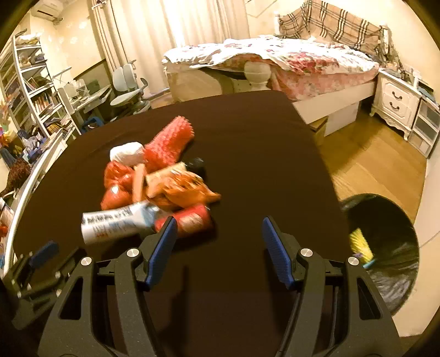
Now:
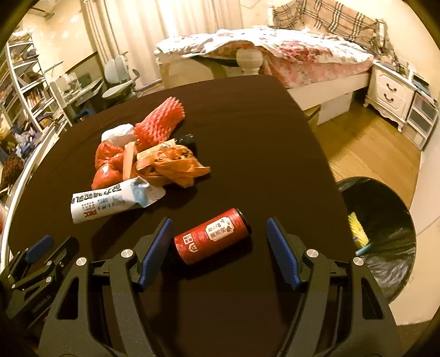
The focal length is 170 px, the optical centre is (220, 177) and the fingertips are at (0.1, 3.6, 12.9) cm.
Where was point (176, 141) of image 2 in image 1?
[186, 166]
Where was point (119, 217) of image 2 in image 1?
[129, 238]
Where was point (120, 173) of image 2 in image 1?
[130, 195]
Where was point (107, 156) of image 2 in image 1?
[117, 177]
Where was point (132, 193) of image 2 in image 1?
[142, 218]
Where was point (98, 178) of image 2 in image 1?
[107, 199]
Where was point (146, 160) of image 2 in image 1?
[157, 187]
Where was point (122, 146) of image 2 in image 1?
[131, 166]
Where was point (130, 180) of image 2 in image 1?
[140, 204]
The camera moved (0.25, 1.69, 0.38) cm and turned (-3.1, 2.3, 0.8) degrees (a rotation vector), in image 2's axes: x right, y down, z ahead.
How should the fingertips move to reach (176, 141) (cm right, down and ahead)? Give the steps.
In image 1: (186, 166)
Lens distortion: too large to triangulate
Estimated depth ≈ 17.8 cm
Right of the camera ≈ -4.9 cm
Down from the camera ≈ -3.9 cm
Offset = (right, down, depth) - fingertips = (-4.9, -3.9, 17.8) - (0.1, 3.6, 12.9) = (-5.0, -7.5, 4.9) cm
Between the fingers? no
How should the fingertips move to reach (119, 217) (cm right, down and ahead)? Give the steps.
In image 1: (129, 238)
Lens distortion: too large to triangulate
Estimated depth ≈ 15.2 cm
Right of the camera ≈ -10.7 cm
Down from the camera ≈ 4.2 cm
Offset = (right, down, depth) - fingertips = (-10.7, 4.2, 15.2) - (0.1, 3.6, 12.9) = (-10.8, 0.6, 2.3) cm
Between the fingers? no
